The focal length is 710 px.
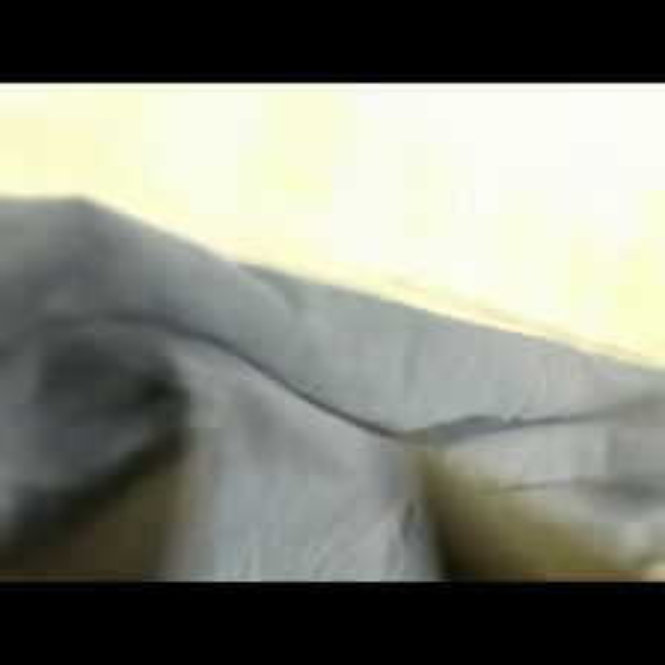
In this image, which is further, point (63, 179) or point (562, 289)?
point (562, 289)

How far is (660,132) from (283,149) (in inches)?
12.73

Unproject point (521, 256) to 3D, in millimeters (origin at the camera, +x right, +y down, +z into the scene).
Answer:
(111, -46, 375)

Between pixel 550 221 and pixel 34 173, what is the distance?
283 millimetres

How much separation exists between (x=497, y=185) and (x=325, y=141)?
119 millimetres

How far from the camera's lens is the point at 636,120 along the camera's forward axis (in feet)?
1.428

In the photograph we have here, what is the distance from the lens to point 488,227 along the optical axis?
349 mm

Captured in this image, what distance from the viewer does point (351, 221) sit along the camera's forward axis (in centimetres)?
28.5

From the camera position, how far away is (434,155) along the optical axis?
31.1cm

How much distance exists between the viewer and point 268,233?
0.256 meters

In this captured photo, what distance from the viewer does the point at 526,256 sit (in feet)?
1.240

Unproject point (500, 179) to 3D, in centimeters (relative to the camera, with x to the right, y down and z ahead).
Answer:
(9.3, -8.0, 34.8)

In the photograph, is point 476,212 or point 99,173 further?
point 476,212

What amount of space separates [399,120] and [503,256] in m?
0.105

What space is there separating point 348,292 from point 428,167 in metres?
0.071

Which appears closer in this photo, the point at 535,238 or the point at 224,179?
the point at 224,179

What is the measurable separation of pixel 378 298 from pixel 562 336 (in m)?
0.173

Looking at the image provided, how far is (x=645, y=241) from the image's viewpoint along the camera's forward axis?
478 millimetres

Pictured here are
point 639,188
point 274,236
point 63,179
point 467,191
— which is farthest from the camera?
point 639,188

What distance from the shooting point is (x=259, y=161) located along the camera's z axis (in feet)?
0.811

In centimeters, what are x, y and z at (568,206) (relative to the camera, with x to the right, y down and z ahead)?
(14.4, -7.7, 39.8)

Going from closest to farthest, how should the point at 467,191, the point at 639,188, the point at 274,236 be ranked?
the point at 274,236
the point at 467,191
the point at 639,188

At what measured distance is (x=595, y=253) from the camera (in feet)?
1.410
